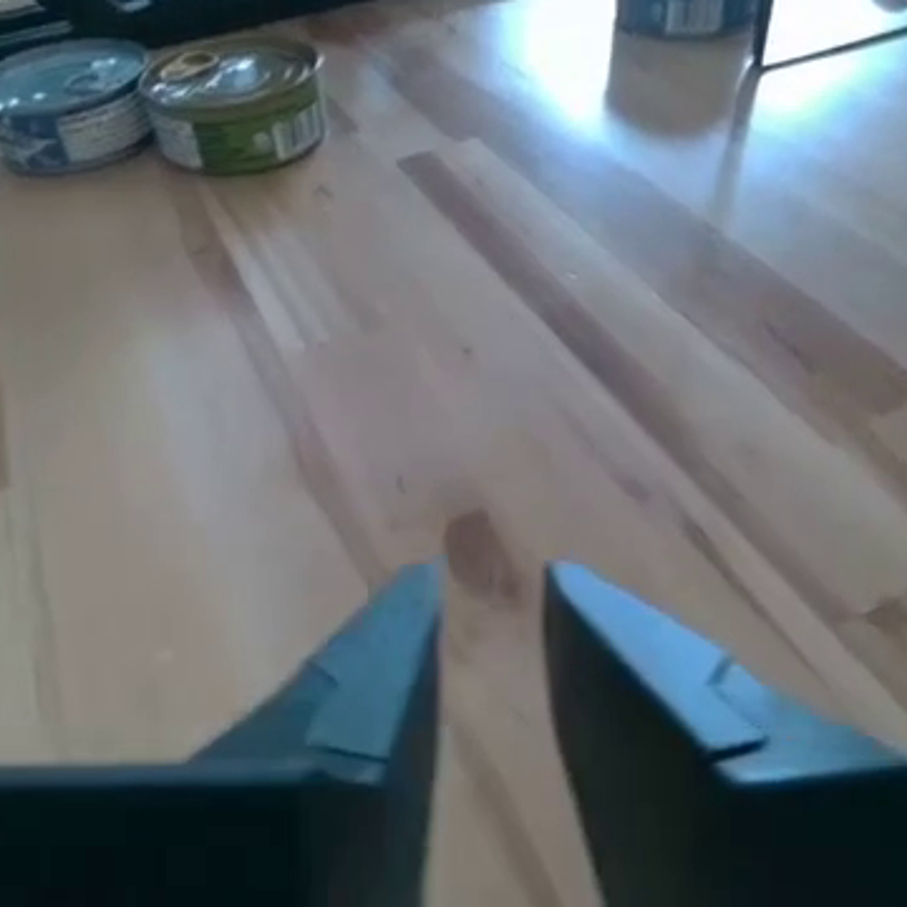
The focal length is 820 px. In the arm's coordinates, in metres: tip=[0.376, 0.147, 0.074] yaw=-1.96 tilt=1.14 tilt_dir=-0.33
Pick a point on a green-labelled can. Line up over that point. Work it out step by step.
Green-labelled can: pixel (233, 91)
Spot straight below the gripper: (522, 829)
Error right in the picture ≈ -0.105 m
Error up in the picture ≈ 0.314 m
Picture right, in the arm's axes = (cos(yaw), sin(yaw)) = (cos(-1.96), sin(-1.96)) = (-0.379, -0.925)
Picture up, in the arm's axes = (-sin(yaw), cos(yaw)) = (0.925, -0.379)
Move = error right × picture right + error up × picture up = -0.105 × (-0.379, -0.925) + 0.314 × (0.925, -0.379) = (0.330, -0.022) m
Target = tip + move = (0.376, 0.147) + (0.330, -0.022) = (0.706, 0.125) m
Length of the move = √(0.330² + (-0.022)²) = 0.331 m
Lined up before the move (within 0.02 m)? 0.331 ≥ 0.02, so no
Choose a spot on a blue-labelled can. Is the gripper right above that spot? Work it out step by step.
Blue-labelled can: pixel (59, 99)
Spot straight below the gripper: (522, 829)
Error right in the picture ≈ -0.189 m
Error up in the picture ≈ 0.320 m
Picture right, in the arm's axes = (cos(yaw), sin(yaw)) = (cos(-1.96), sin(-1.96)) = (-0.379, -0.925)
Picture up, in the arm's axes = (-sin(yaw), cos(yaw)) = (0.925, -0.379)
Move = error right × picture right + error up × picture up = -0.189 × (-0.379, -0.925) + 0.320 × (0.925, -0.379) = (0.368, 0.054) m
Target = tip + move = (0.376, 0.147) + (0.368, 0.054) = (0.744, 0.201) m
Length of the move = √(0.368² + 0.054²) = 0.372 m
Lined up (within 0.02 m)? 0.372 ≥ 0.02, so no
